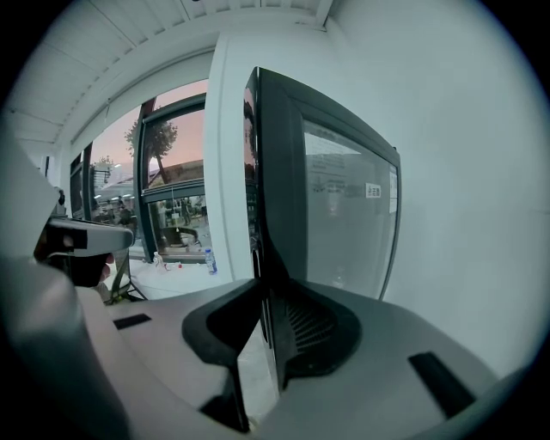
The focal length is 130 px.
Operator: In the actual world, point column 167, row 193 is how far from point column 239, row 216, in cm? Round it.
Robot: Around 78 centimetres
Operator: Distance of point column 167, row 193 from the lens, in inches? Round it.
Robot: Around 36 inches
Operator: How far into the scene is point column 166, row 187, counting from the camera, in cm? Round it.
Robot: Around 92 centimetres
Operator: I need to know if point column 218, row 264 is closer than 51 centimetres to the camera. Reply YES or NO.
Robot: NO
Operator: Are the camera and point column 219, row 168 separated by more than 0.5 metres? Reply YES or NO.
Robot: YES
